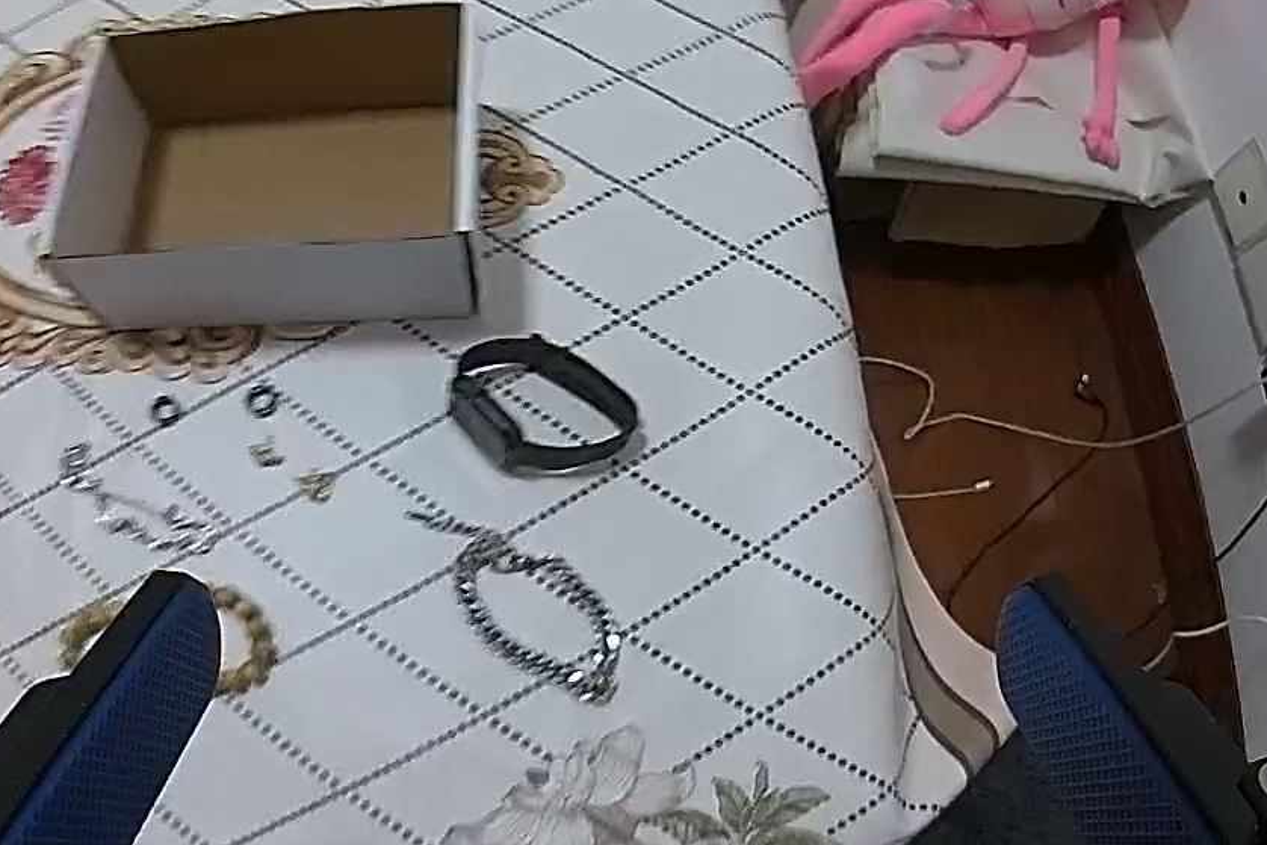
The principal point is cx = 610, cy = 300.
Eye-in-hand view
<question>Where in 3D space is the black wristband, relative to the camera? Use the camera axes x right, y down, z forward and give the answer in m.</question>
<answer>(-0.043, 0.044, 0.351)</answer>
